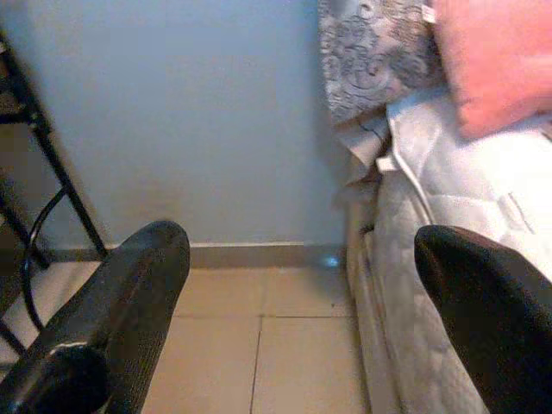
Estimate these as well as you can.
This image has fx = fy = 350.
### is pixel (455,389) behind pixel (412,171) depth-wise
no

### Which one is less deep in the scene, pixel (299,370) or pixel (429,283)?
Between pixel (299,370) and pixel (429,283), the one more in the foreground is pixel (429,283).

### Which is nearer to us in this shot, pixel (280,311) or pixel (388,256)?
Between pixel (388,256) and pixel (280,311), the nearer to the camera turns out to be pixel (388,256).

